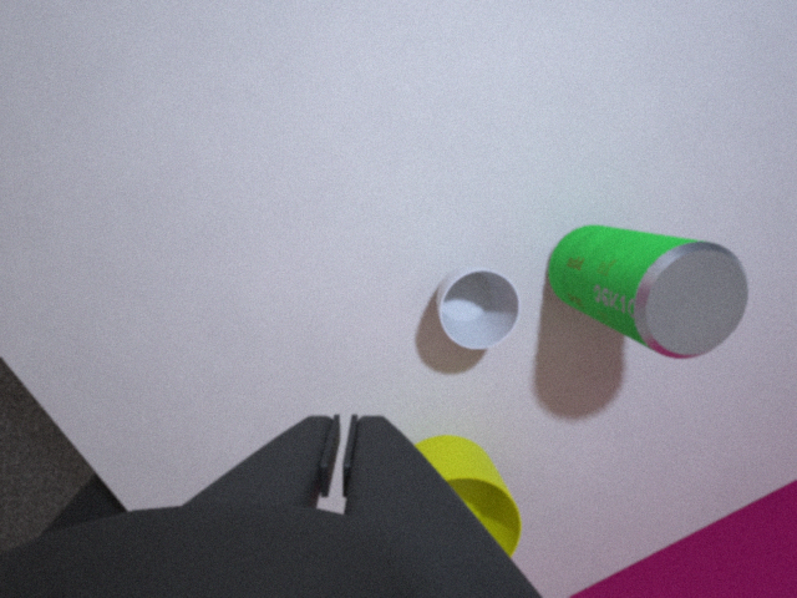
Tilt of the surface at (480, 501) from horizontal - 0°
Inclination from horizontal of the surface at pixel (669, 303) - 0°
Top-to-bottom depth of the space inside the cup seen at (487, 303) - 4.4 cm
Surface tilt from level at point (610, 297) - 90°
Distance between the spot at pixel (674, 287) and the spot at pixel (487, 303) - 13.8 cm
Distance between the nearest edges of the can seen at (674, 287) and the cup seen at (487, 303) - 4.0 cm
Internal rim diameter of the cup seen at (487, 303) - 5.3 cm
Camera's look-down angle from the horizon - 75°
